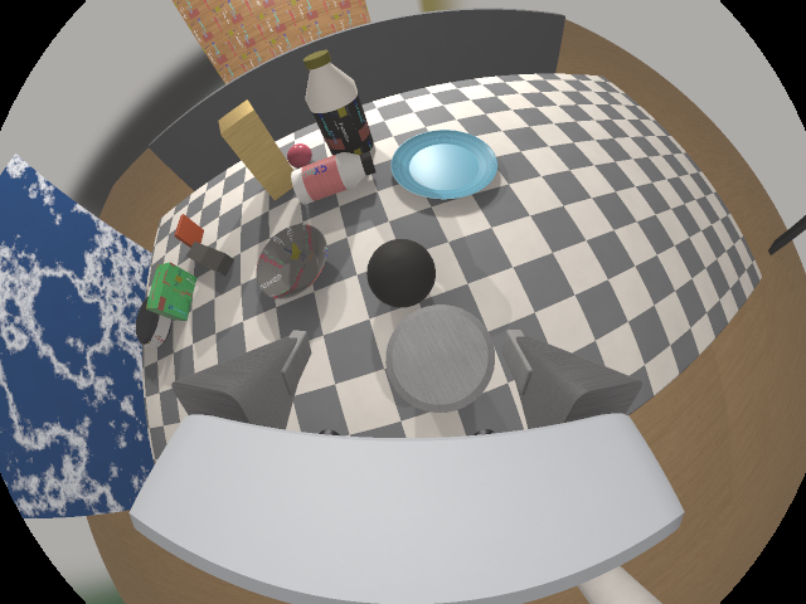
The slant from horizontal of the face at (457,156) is 0 deg.
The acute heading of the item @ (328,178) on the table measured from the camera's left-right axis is 13 deg.
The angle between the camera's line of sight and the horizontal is 69 deg.
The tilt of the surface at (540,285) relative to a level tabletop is 0 deg.
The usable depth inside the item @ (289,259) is 25 millimetres.
